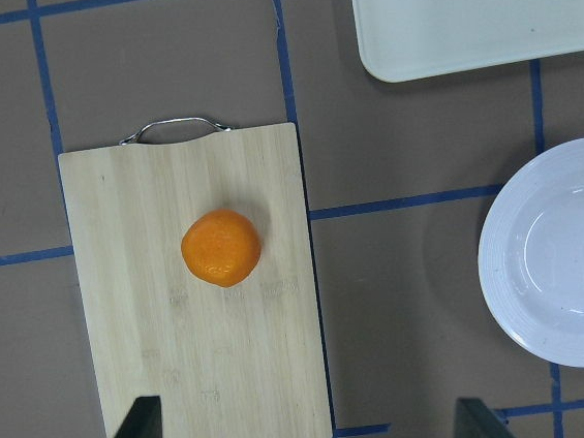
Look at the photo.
Which vertical line of a 3x3 composition grid lies farther from the round white plate @ x=535, y=260: left or right? Return JSON.
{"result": "left"}
To centre the round white plate @ x=535, y=260 in the shot, which way should the camera pan, left or right? Return JSON.
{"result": "right"}
